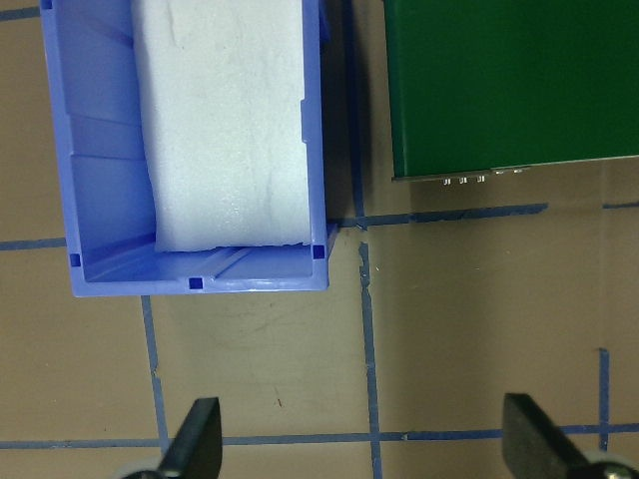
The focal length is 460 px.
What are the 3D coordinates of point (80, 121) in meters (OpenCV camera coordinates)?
(-0.188, -0.093, 0.359)

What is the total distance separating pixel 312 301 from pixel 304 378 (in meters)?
0.087

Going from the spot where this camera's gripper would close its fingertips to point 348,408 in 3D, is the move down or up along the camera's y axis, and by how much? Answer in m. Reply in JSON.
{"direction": "down", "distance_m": 0.125}

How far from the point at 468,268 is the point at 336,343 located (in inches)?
6.23

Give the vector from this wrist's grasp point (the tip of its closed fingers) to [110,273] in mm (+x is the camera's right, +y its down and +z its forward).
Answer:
(-188, -30, 224)

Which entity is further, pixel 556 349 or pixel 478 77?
pixel 556 349

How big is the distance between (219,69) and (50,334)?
351 mm

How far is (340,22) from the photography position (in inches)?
17.65

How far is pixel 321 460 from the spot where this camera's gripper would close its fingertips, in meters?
0.403

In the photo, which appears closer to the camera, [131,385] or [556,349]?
[556,349]

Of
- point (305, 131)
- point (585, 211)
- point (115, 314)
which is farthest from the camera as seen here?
point (115, 314)

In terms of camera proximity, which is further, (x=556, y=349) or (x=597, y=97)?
(x=556, y=349)

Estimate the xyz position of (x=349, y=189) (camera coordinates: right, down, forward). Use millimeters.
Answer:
(28, -53, 470)

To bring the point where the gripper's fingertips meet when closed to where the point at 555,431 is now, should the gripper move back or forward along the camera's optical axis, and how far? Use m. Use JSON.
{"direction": "back", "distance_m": 0.040}

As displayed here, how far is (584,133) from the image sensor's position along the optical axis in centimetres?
37.8

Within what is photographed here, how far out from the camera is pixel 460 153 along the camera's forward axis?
386mm

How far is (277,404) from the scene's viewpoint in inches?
20.13

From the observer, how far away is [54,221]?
1.647 ft

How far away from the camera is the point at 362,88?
0.455 meters

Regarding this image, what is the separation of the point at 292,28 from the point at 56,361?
1.453 ft

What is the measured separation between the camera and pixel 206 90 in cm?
43.7

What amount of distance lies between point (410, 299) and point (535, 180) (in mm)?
171

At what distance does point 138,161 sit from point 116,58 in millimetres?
92

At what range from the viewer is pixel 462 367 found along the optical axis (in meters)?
0.489

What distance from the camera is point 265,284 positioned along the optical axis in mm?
346

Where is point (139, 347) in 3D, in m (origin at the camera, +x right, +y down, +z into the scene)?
(-0.203, 0.118, 0.515)

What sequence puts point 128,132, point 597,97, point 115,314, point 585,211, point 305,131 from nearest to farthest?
point 305,131, point 597,97, point 128,132, point 585,211, point 115,314
